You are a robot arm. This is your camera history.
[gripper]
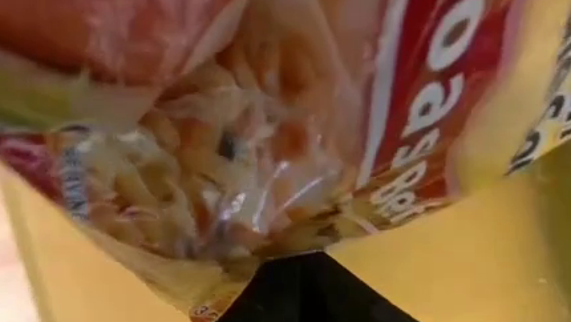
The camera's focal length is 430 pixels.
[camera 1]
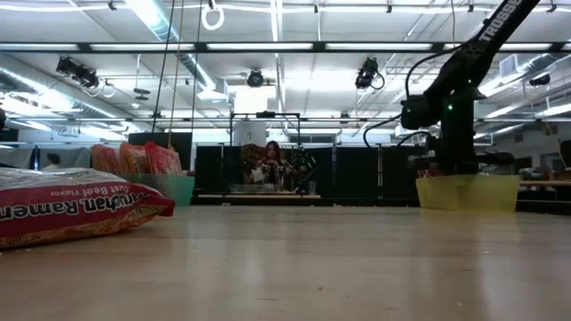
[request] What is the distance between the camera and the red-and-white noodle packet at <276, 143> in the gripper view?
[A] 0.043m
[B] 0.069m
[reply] B
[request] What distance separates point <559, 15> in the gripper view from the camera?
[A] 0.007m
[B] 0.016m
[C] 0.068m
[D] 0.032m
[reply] C
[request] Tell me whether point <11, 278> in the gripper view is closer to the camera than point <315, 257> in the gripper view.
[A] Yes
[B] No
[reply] B
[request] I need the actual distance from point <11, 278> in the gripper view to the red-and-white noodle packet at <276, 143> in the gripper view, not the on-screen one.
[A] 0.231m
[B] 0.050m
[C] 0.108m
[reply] C
